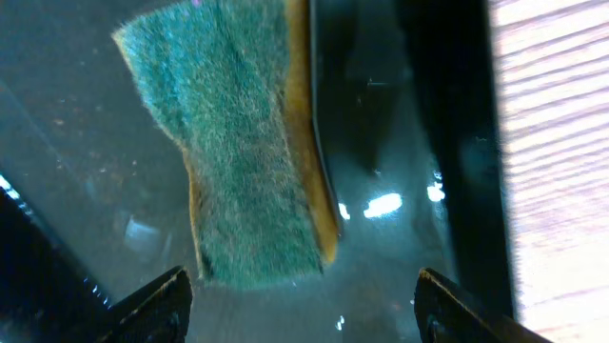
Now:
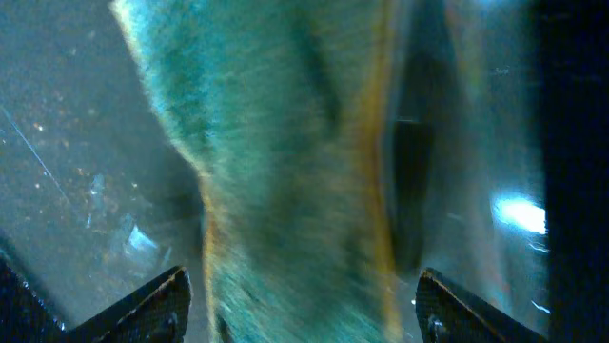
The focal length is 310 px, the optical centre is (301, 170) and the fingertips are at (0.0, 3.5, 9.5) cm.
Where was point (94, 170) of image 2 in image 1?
[102, 153]
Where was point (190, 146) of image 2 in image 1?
[171, 128]
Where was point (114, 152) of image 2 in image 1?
[116, 139]
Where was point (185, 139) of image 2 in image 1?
[167, 124]
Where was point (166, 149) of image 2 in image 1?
[154, 130]
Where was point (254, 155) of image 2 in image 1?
[213, 132]
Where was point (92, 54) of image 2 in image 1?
[96, 64]
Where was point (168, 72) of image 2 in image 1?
[154, 80]
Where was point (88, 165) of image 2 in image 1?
[97, 149]
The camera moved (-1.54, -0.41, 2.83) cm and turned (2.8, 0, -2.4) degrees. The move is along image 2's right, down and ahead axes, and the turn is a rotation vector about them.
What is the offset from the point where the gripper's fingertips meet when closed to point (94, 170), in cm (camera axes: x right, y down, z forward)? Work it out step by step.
Match in image 1: (102, 153)
Lens distortion: small
Without the rotation = (102, 153) rotated by (-2.8, 0, 2.4) degrees = (103, 160)
Shift in y = 160 - 170 = -10 px
Pixels from centre = 160 - 170 = -10 px
Depth = (focal length * move down - pixels from centre * move ahead) / shift = (310 * (-0.41) - (-10) * 2.83) / (-10) = (-127.1 - (-28.3)) / (-10) = -98.8 / (-10) = 9.9 cm
Right of the camera = (x - centre x) * depth / focal length = (94 - 301) * 9.9 / 310 = -6.6 cm
Down from the camera = (y - centre y) * depth / focal length = (170 - 170) * 9.9 / 310 = 0.0 cm
Offset = (right, down, depth) - fingertips = (-6.6, 0.0, 9.9) - (0.0, 3.5, 9.5) = (-6.6, -3.5, 0.4) cm
Between the fingers? no
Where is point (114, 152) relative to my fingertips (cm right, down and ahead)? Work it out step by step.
Match in image 1: (116, 139)
Lens distortion: small
Without the rotation = (116, 139) rotated by (-2.8, 0, 2.4) degrees = (118, 147)
Shift in y = 147 - 152 = -5 px, too small to triangulate
Depth by eye ~ 9.1 cm
Right of the camera = (x - centre x) * depth / focal length = (114 - 301) * 9.1 / 310 = -5.5 cm
Down from the camera = (y - centre y) * depth / focal length = (152 - 170) * 9.1 / 310 = -0.5 cm
Offset = (right, down, depth) - fingertips = (-5.5, -0.5, 9.1) - (0.0, 3.5, 9.5) = (-5.5, -4.0, -0.4) cm
Between the fingers? no
